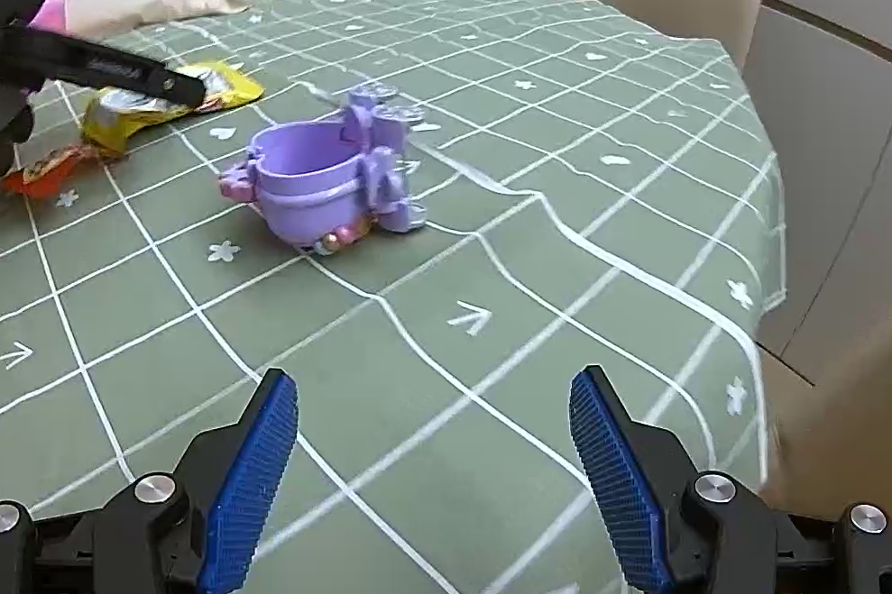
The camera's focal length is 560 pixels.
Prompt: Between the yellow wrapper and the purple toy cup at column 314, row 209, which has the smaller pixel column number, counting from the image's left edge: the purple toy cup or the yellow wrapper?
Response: The yellow wrapper.

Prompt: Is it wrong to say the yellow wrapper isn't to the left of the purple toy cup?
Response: Yes.

